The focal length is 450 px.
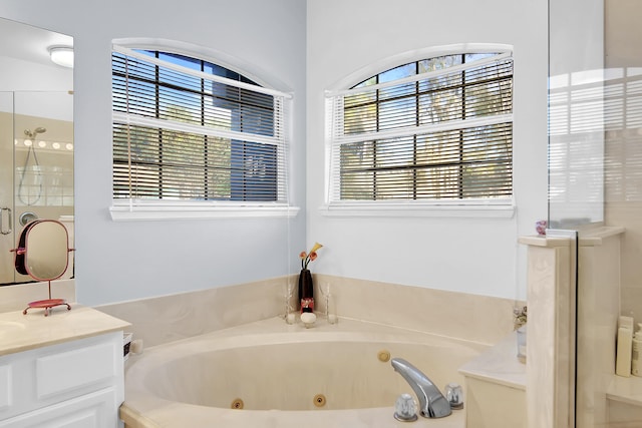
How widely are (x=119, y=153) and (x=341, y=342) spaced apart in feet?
4.97

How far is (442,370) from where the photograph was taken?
7.54ft

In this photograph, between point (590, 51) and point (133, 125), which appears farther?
point (133, 125)

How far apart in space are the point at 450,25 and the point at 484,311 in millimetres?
1506

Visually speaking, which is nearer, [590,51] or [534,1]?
[590,51]

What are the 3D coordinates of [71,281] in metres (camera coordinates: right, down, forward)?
(-1.10, 0.30, 2.00)

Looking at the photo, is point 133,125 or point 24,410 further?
point 133,125

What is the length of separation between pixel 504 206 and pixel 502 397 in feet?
3.47

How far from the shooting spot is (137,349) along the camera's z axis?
218 centimetres

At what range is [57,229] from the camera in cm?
195

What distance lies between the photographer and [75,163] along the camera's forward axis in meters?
2.01

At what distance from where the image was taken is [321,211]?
9.86 feet

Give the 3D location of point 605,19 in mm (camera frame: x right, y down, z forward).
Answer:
(770, -527, 1228)

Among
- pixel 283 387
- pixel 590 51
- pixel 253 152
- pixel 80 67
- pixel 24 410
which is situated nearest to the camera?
pixel 590 51

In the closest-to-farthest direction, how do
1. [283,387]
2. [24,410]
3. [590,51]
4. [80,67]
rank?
1. [590,51]
2. [24,410]
3. [80,67]
4. [283,387]

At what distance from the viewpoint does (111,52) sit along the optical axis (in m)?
2.15

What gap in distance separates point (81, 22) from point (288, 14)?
4.42 feet

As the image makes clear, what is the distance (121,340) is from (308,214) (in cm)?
161

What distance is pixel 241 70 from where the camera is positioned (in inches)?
111

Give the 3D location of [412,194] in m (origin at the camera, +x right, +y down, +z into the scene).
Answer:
(0.54, -0.11, 2.66)

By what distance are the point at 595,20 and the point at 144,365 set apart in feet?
7.03

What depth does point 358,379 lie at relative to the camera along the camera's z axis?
244cm

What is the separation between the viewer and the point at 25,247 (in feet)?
6.10
